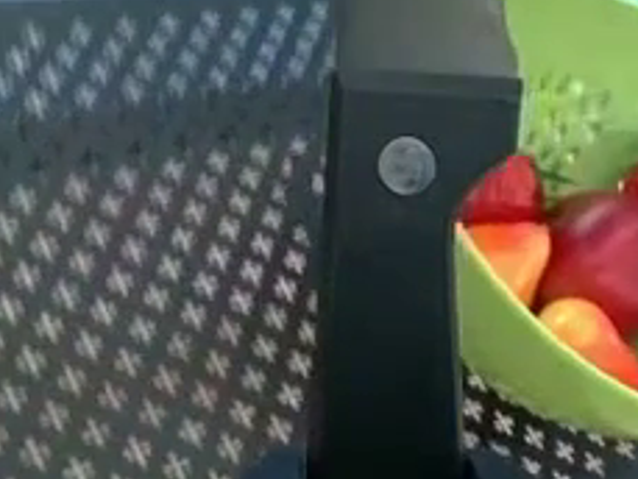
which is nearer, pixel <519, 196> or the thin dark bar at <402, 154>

The thin dark bar at <402, 154>.

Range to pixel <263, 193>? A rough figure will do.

29 cm.

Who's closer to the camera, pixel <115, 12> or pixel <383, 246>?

Pixel <383, 246>.

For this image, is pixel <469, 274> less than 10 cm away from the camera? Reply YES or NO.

NO.

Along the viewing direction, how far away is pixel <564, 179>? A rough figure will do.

31 cm.

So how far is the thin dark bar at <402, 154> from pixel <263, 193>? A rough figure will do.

20 cm.

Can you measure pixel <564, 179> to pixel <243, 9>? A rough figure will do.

13 cm.

